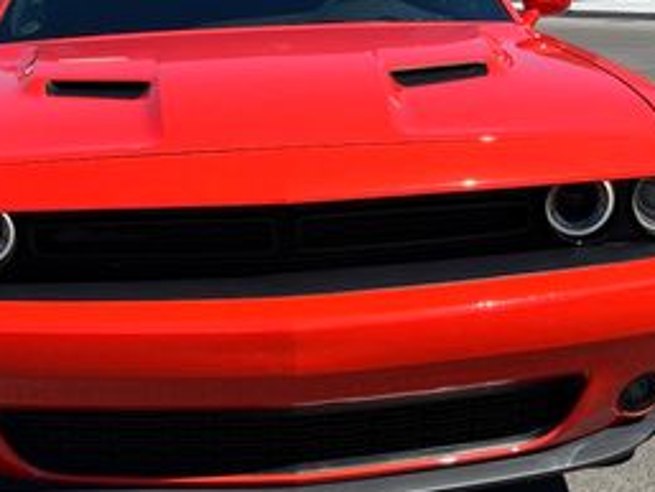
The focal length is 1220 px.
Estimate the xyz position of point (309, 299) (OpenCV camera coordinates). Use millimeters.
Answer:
(-35, 104, 2371)

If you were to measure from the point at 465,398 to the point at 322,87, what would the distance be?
775 mm

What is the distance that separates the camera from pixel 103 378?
2.35m

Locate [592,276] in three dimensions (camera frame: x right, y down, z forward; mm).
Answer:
(541, 62, 2512)

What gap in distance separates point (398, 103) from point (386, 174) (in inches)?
12.9

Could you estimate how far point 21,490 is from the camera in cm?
256

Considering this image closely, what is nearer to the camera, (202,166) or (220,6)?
(202,166)

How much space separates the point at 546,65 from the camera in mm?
3125

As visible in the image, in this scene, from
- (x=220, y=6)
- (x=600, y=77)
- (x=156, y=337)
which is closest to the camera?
(x=156, y=337)

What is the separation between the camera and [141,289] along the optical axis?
2.43 metres

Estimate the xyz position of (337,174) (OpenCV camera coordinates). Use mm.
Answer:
(20, -140, 2403)

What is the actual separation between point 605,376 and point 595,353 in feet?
0.28

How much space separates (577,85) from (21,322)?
4.63 feet

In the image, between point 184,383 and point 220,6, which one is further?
point 220,6

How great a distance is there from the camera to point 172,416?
2422mm

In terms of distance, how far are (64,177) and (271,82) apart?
1.98ft

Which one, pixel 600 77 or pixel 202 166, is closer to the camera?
pixel 202 166

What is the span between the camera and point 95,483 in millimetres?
2525

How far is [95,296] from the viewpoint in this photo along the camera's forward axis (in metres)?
2.40

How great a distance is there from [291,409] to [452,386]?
0.32 m

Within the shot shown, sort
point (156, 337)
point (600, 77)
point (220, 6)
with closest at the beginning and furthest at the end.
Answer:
1. point (156, 337)
2. point (600, 77)
3. point (220, 6)

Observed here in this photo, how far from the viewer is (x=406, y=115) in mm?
2618

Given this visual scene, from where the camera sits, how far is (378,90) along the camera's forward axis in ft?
8.97
